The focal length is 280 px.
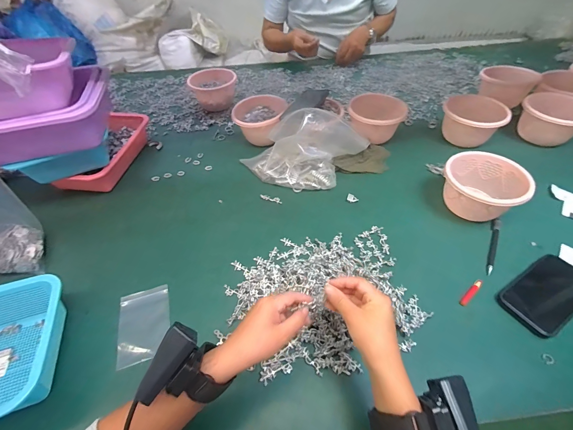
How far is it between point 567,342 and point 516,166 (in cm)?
31.5

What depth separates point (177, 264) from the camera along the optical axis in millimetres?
530

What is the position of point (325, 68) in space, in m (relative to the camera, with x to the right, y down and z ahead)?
(0.146, -0.553, 1.048)

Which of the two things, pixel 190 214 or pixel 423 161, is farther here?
pixel 423 161

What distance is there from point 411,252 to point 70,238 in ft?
2.278

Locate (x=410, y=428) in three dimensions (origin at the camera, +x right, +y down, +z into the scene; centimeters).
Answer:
(11.6, 19.9, 25.9)

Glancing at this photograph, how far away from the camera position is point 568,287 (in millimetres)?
450

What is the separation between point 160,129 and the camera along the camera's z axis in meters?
0.837

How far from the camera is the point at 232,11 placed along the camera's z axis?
167.0cm

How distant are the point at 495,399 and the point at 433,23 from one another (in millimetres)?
2296

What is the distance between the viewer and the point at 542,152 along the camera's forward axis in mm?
695

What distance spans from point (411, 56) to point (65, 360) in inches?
53.26

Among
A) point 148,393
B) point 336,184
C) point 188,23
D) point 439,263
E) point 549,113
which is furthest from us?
point 188,23

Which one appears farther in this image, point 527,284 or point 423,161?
point 423,161

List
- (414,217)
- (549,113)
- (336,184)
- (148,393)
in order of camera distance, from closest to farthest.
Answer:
(148,393)
(414,217)
(336,184)
(549,113)

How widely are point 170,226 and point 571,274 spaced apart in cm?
73.9

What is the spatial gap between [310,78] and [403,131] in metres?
0.419

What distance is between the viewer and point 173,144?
0.796 meters

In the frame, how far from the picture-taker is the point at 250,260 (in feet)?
1.728

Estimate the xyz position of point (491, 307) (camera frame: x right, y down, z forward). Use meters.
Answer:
(0.327, 0.147, 0.442)

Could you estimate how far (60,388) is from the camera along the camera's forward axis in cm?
39.7

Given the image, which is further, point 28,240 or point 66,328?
point 28,240

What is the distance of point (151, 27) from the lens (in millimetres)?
1476
